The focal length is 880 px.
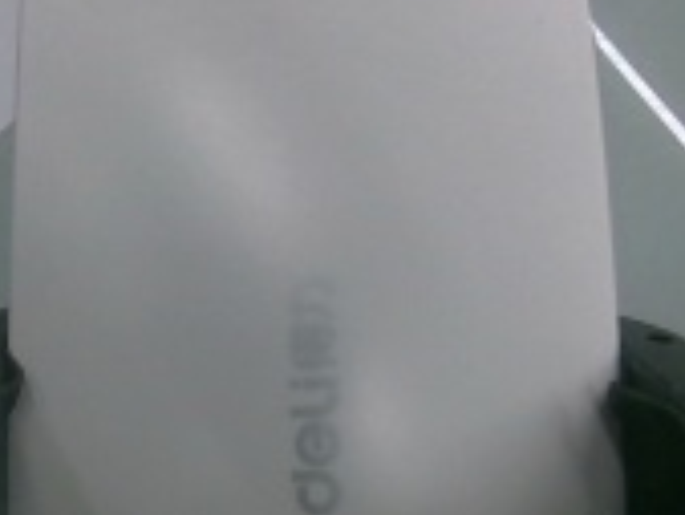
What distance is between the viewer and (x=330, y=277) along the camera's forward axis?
0.281ft

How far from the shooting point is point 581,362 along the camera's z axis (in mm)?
88

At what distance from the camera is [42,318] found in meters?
0.083

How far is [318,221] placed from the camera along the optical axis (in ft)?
0.285

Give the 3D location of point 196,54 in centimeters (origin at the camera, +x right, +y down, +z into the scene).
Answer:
(-1.5, -2.0, 9.0)

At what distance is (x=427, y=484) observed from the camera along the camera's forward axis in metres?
0.082

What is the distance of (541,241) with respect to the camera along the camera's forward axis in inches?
3.55

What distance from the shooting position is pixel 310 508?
0.080 metres

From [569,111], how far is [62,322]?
5.5cm

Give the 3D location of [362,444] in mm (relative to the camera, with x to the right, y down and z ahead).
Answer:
(2, 17, 82)

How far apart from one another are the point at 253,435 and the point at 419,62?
0.135 ft

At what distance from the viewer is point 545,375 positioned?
87 mm

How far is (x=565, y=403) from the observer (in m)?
0.087

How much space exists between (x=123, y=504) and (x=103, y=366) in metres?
0.013

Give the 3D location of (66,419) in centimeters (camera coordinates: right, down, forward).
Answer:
(-2.6, 1.5, 8.1)
